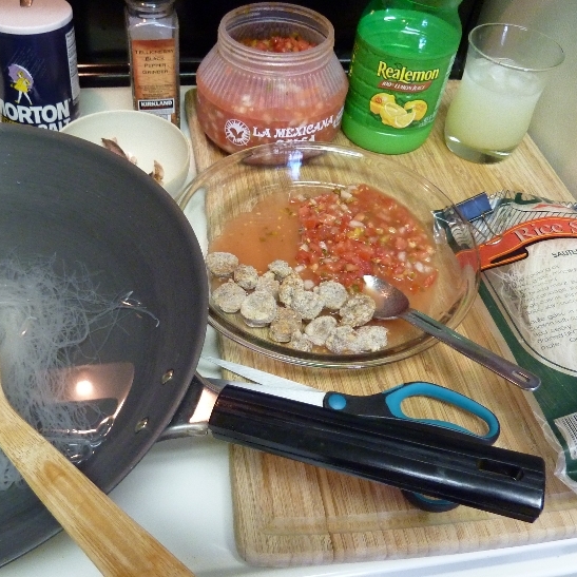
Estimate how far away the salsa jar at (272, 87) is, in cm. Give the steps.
Endpoints: (195, 81), (347, 81)
True span: about 20.0 cm
Span in the image = 347 - 195 = 152 px
Focal length: about 570 px
Distance from the camera = focal length * true span / span in the image = 570 * 20.0 / 152 = 75.0 cm
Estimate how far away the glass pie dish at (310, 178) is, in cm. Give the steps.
Endpoints: (209, 244), (473, 244)
True span: about 33.4 cm
Span in the image = 473 - 209 = 264 px
Distance from the camera = focal length * true span / span in the image = 570 * 33.4 / 264 = 72.1 cm
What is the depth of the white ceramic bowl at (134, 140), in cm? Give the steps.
Endpoints: (72, 121), (184, 187)
True span: about 17.7 cm
Span in the image = sqrt((184 - 72)^2 + (187 - 121)^2) = 130 px
Distance from the camera = focal length * true span / span in the image = 570 * 17.7 / 130 = 77.6 cm
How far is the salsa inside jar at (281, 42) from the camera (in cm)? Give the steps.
Endpoints: (242, 44), (313, 44)
True span: about 9.7 cm
Span in the image = 313 - 242 = 71 px
Distance from the camera = focal length * true span / span in the image = 570 * 9.7 / 71 = 77.9 cm
